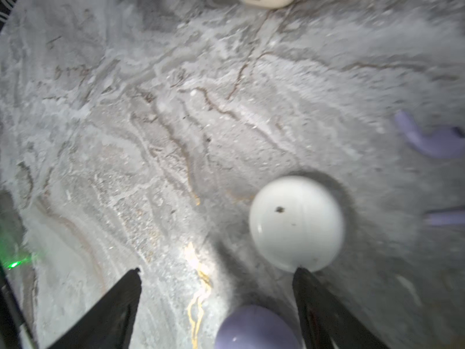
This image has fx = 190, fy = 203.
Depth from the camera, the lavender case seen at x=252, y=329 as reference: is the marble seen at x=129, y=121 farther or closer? farther
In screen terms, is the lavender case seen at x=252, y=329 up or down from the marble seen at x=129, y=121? down
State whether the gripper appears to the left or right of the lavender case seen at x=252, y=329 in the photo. left
